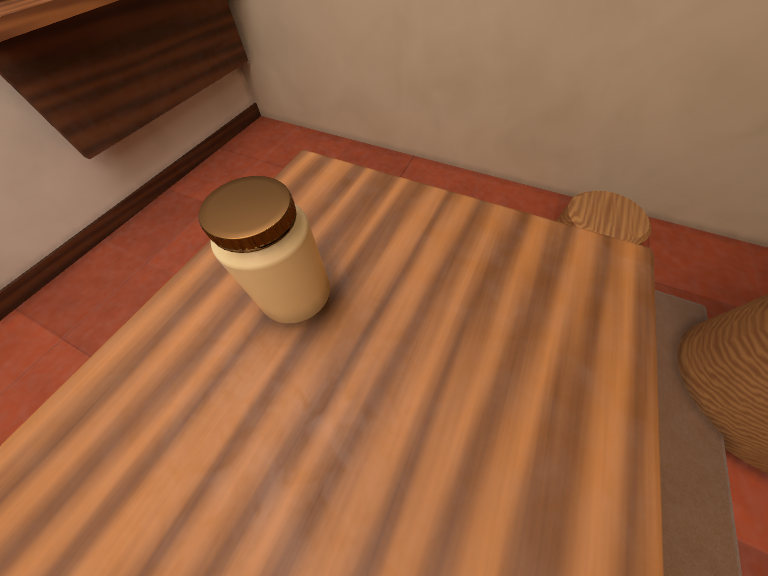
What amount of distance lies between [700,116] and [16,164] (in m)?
3.099

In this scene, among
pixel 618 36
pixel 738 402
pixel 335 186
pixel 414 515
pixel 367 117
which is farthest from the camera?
pixel 367 117

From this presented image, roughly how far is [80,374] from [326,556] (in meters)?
0.353

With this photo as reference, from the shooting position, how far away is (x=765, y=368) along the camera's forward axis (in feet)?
2.831

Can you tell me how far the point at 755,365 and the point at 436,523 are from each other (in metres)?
1.300

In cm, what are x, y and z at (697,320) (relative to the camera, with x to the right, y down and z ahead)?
(139.6, 14.5, 123.9)

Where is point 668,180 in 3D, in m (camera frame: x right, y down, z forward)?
(1.513, -0.572, 1.480)

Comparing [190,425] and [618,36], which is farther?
[618,36]

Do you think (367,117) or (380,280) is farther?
(367,117)

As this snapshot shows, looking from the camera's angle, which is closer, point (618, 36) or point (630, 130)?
point (618, 36)

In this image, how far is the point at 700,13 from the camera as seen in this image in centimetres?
103.4

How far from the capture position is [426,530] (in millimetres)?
254

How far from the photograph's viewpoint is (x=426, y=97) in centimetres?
167.2

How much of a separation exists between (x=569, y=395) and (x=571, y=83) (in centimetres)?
166.4

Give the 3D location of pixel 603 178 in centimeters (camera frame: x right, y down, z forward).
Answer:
(126.6, -63.2, 160.5)

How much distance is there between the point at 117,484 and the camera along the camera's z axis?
277 mm

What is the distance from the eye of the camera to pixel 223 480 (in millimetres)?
277

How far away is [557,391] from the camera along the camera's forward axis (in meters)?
0.314

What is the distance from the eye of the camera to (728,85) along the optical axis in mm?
1139

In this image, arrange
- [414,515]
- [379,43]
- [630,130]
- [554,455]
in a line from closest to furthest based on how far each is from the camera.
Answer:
1. [414,515]
2. [554,455]
3. [630,130]
4. [379,43]

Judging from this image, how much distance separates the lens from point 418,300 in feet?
1.239

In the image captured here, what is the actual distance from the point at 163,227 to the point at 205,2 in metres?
1.323

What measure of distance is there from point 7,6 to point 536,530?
2.066 metres
